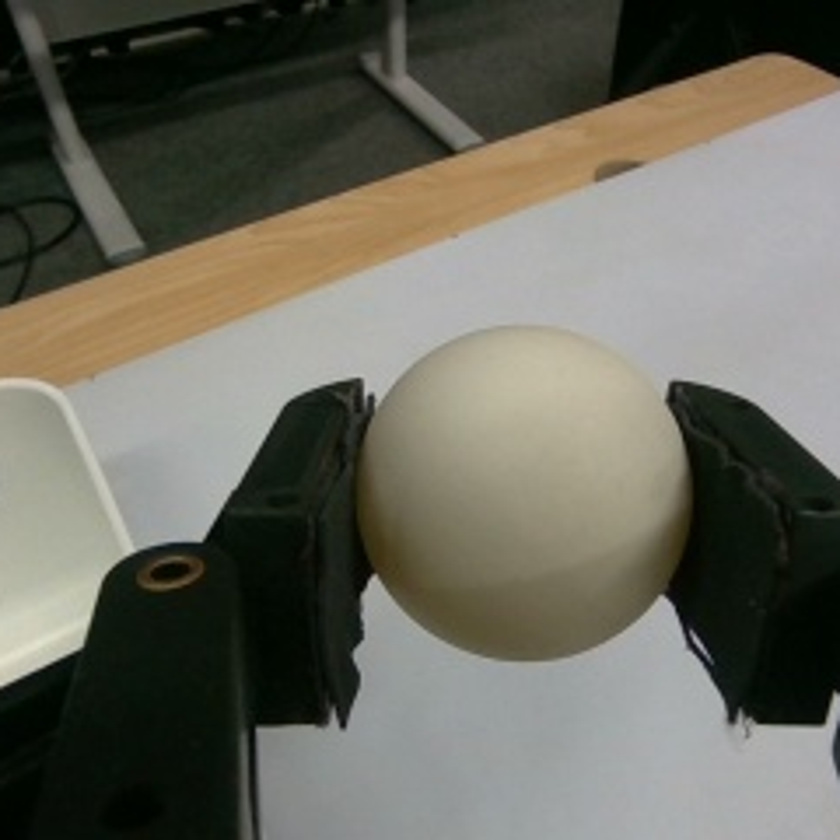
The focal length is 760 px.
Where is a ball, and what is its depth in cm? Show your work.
Location: (523, 474)
Opposite edges: (358, 493), (691, 493)
Span in the image = 691 - 358 = 333 px
Physical span ≈ 4.0 cm
Depth = focal length * physical span / span in the image = 760 * 4.0 / 333 = 9.1 cm
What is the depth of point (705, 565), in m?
0.09
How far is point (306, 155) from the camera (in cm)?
162.1
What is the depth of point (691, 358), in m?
0.36
